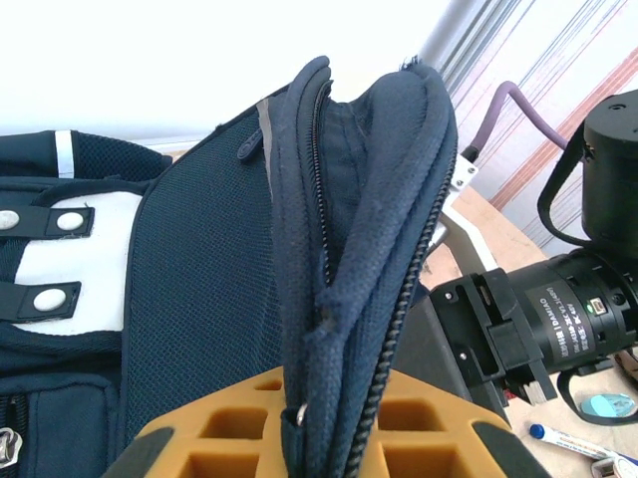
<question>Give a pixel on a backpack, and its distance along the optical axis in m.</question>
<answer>[199, 289], 0.179 m</answer>
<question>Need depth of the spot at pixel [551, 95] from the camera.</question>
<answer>It's roughly 0.676 m from the lens.</answer>
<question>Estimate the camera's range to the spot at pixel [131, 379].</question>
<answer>Depth: 0.173 m.</answer>
